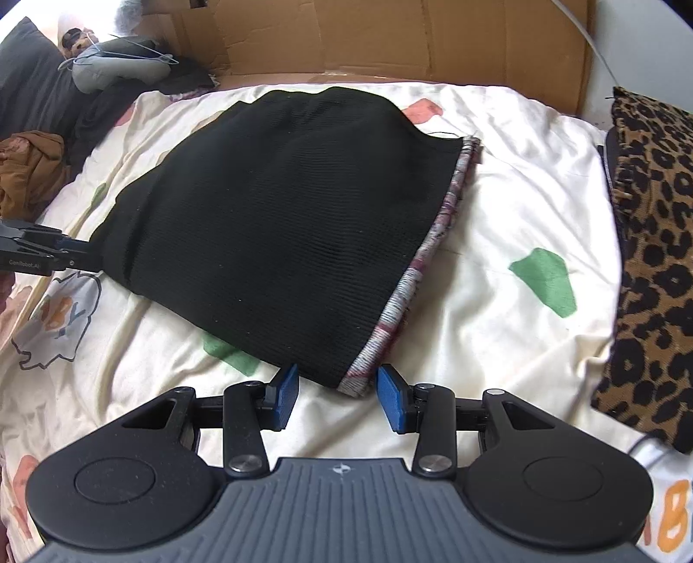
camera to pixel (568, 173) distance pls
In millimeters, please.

It's about 233 mm away.

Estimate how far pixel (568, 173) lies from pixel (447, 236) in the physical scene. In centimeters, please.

Just about 15.8 cm.

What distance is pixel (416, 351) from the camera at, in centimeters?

It's roughly 17.8 cm from the lens.

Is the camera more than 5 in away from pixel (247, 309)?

Yes.

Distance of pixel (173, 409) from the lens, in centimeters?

I'd estimate 7.2 cm.

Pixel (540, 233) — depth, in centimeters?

20.1 cm or so.

